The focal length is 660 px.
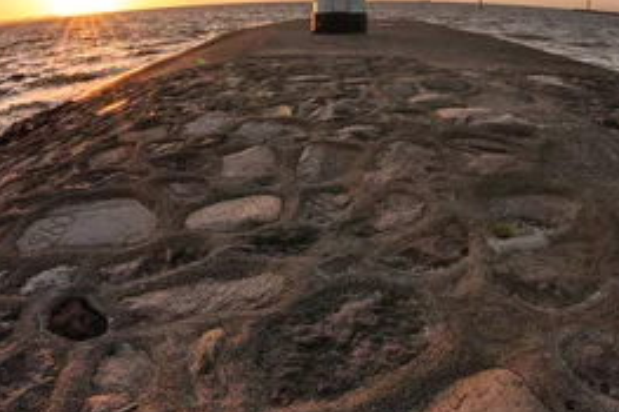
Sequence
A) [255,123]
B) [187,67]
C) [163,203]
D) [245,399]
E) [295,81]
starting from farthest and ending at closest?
[187,67], [295,81], [255,123], [163,203], [245,399]

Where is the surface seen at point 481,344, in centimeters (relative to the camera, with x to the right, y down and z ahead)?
(85, 67, 328)

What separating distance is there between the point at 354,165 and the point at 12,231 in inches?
99.4

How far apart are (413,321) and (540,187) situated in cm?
186

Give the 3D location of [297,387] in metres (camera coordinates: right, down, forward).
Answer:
(-0.04, 0.82, 3.14)

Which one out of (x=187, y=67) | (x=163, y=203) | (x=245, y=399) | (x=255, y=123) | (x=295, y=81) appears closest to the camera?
(x=245, y=399)

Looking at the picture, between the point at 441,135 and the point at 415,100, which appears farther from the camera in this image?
the point at 415,100

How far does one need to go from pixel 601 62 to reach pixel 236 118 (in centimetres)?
1757

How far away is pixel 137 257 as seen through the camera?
14.1 ft

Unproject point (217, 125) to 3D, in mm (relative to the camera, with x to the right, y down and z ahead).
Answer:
(-863, -779, 6319)

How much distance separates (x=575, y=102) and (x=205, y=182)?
13.5ft

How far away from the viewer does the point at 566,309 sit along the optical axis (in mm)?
3527

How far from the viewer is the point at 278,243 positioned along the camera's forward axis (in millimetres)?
4290

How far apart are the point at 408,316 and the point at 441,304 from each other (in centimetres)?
20

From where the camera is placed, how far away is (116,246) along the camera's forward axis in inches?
176

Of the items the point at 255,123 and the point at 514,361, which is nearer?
the point at 514,361

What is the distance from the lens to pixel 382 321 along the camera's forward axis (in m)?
3.50

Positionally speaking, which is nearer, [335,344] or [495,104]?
[335,344]

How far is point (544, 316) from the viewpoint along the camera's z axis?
347 cm

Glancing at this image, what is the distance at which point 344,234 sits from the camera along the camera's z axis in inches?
170

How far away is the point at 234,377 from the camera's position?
10.6ft

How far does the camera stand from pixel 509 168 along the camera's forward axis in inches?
195

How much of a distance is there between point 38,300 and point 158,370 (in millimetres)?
1094
